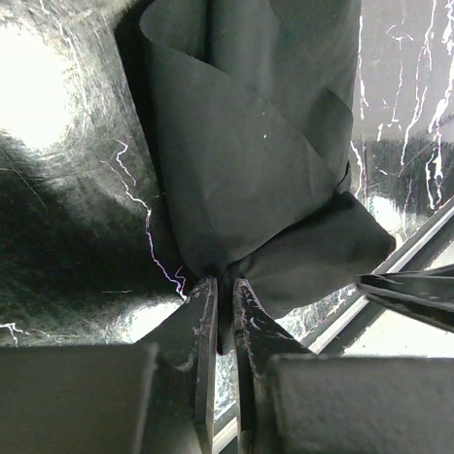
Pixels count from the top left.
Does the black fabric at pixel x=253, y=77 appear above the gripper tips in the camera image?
Yes.

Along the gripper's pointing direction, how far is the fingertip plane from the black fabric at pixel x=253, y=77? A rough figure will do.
0.04 m ahead.

